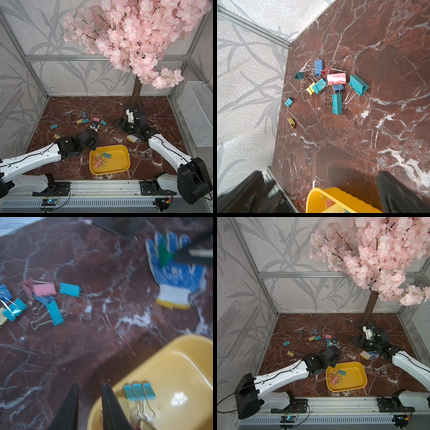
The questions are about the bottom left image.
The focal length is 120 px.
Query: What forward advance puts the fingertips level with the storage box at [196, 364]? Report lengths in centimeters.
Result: approx. 11.3 centimeters
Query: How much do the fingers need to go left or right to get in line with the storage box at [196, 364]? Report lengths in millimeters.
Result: right 212 millimeters
